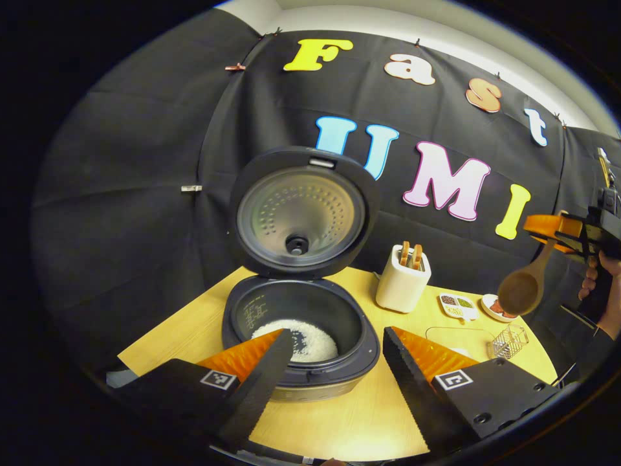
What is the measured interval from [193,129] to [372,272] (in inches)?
39.97

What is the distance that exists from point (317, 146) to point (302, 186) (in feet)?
1.771

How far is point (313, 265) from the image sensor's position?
14.57 inches

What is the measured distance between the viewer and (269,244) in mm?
347

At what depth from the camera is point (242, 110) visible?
74.1cm

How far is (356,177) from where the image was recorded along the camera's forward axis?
0.855ft

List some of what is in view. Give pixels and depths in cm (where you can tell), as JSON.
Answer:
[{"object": "white toaster", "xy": [402, 281], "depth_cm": 49.8}, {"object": "open rice cooker", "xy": [299, 323], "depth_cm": 38.6}, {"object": "table", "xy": [338, 421]}]

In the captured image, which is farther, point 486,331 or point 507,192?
point 507,192

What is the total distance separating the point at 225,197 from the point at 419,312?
0.883 m

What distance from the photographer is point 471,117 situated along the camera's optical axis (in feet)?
1.676

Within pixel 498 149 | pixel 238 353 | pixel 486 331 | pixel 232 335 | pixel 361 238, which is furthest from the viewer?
pixel 498 149

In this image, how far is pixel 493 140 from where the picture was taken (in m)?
0.506

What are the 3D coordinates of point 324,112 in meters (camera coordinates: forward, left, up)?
(0.691, -0.036, 0.543)

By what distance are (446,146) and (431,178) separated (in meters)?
0.167

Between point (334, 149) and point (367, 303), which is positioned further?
point (334, 149)

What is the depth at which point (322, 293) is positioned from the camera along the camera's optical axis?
1.187 feet

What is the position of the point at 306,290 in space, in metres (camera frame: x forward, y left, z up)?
(0.368, 0.010, -0.121)

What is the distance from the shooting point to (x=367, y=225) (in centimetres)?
32.0
